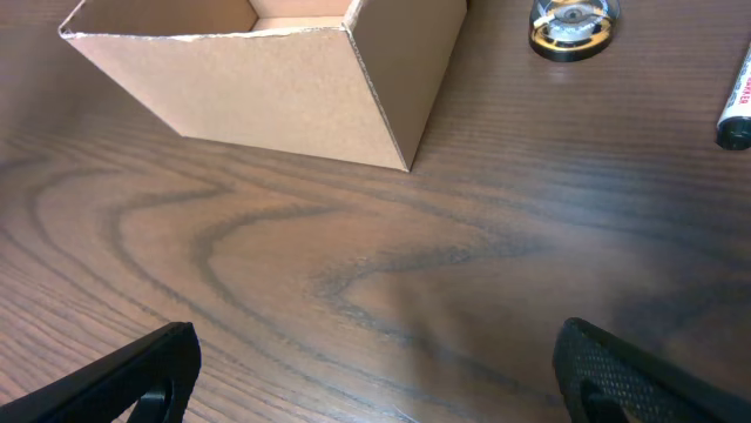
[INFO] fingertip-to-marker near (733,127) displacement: 15.8 cm to the right, 3.5 cm up and 9.5 cm forward
